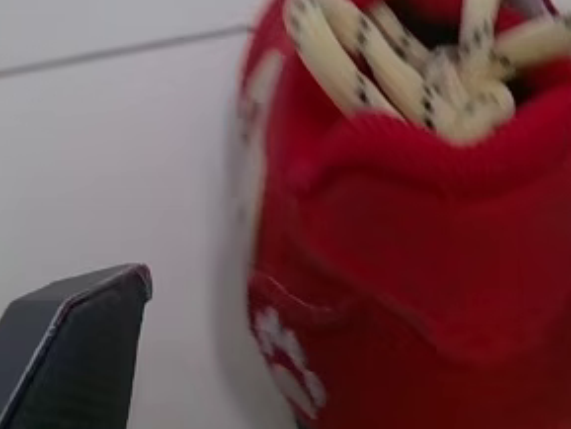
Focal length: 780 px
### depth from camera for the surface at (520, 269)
83 mm

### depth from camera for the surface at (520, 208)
82 mm

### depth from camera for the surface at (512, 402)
95 mm

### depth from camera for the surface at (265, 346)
109 mm

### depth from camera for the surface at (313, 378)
104 mm

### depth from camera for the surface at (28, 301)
82 mm

